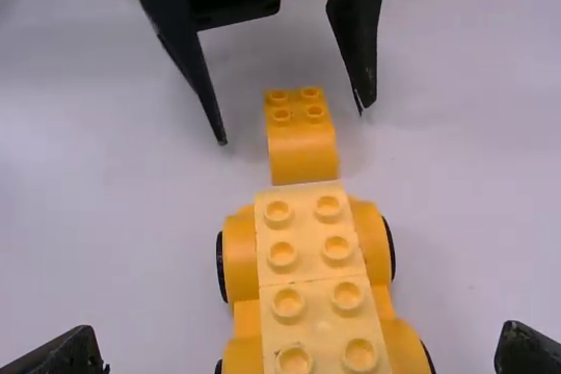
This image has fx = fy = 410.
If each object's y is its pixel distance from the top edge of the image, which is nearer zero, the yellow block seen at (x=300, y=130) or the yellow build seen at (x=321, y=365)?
the yellow block
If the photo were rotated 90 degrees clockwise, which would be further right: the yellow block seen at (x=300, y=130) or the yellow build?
the yellow block
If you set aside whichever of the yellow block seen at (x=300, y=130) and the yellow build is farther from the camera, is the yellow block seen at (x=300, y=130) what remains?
no
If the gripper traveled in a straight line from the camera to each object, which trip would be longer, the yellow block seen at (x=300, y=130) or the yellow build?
the yellow block
